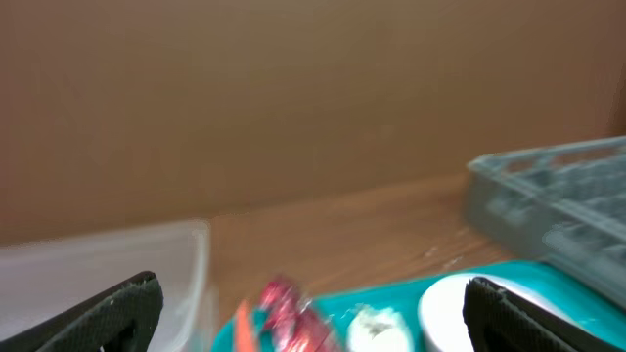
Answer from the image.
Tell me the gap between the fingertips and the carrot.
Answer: The Euclidean distance from the gripper fingertips to the carrot is 10.4 inches.
